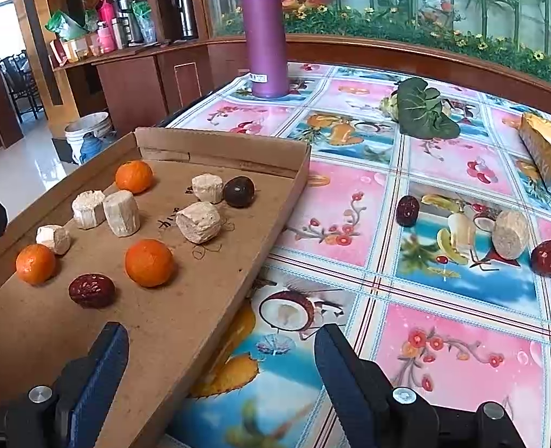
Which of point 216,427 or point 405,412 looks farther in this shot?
point 216,427

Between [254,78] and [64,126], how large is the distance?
2025 millimetres

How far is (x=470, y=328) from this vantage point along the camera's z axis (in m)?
0.179

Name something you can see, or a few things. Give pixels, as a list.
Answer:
- tray [280, 202]

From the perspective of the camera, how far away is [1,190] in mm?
1894

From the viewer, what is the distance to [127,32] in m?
1.454

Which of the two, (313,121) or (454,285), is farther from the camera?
(313,121)

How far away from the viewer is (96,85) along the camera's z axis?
5.957 ft

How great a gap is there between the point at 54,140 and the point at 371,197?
2490mm

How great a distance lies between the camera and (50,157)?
7.320ft

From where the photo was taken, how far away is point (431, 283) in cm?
20.9

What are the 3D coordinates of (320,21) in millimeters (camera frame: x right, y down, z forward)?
(215, -827, 1181)

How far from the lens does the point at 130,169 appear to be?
0.282 m

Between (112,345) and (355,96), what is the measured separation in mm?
519

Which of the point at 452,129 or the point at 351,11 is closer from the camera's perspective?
the point at 452,129

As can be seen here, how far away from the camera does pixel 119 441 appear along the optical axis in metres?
0.126

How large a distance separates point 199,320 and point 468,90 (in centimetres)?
60.1

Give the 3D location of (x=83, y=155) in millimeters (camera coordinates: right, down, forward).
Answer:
(-989, -372, 1502)
